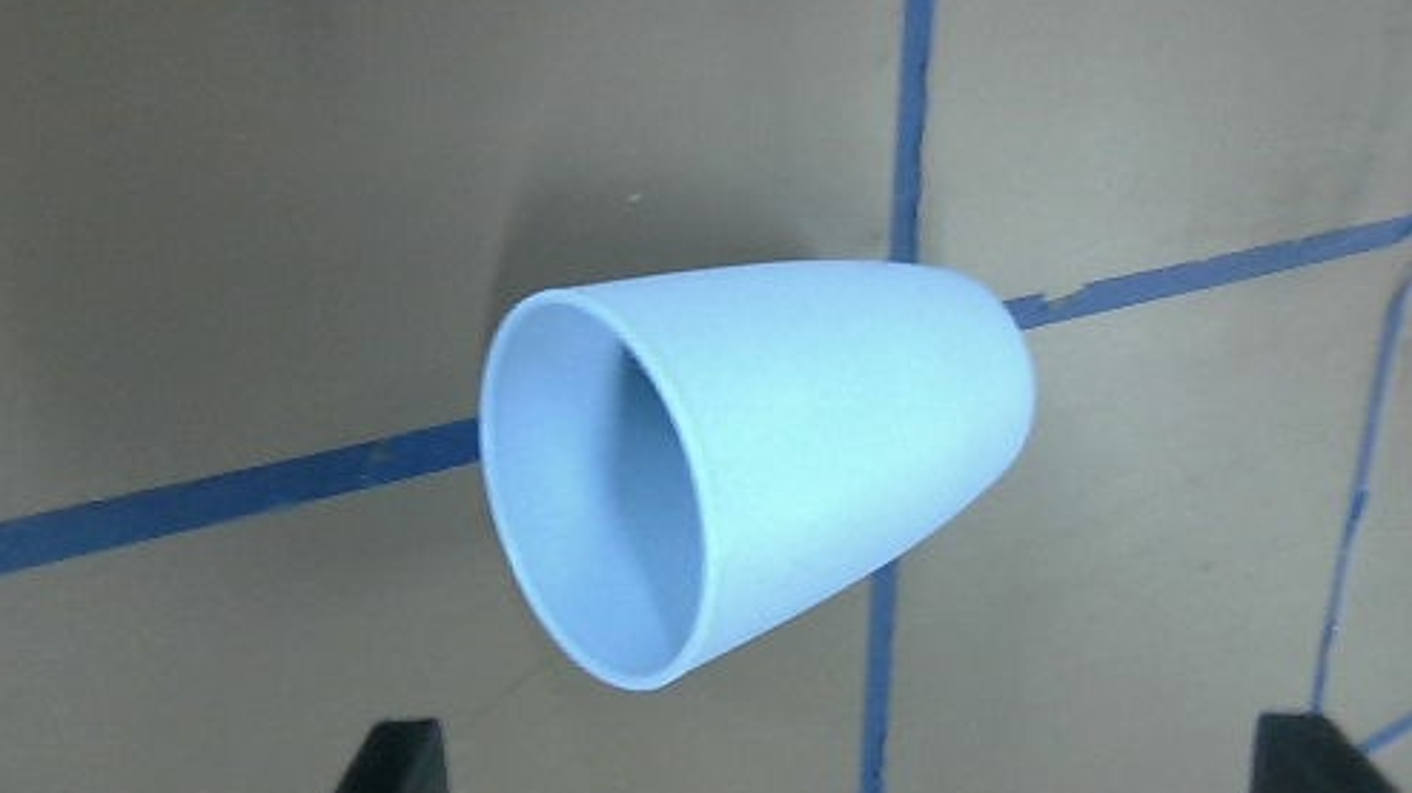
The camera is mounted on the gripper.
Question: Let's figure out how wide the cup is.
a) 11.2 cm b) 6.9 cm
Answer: b

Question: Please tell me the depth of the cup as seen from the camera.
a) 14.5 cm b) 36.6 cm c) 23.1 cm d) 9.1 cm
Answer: c

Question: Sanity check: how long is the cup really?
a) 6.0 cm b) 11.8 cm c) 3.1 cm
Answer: b

